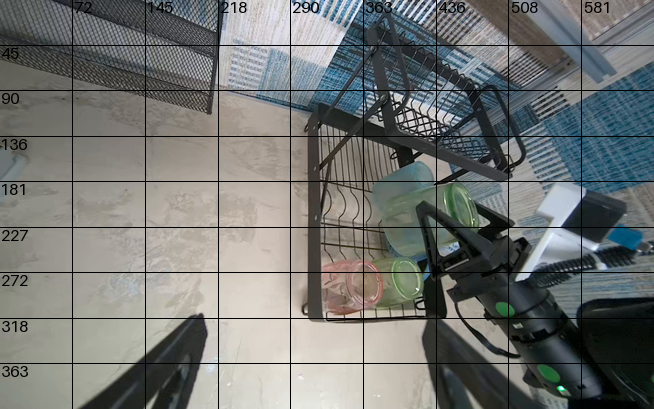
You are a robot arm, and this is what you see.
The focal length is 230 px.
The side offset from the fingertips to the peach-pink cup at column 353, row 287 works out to 5.3 cm to the right.
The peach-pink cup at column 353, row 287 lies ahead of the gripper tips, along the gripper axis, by 17.3 cm.
